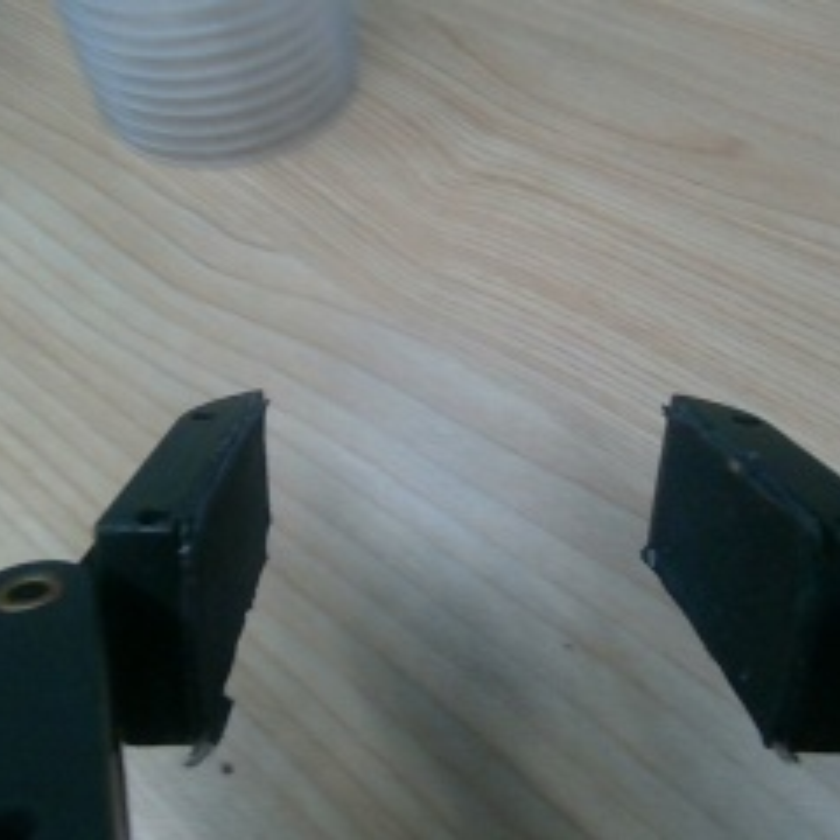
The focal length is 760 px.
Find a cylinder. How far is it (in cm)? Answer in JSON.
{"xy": [211, 68], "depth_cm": 16.6}
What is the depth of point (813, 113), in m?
0.191
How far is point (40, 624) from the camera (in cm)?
6.3
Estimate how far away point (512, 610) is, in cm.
12.6
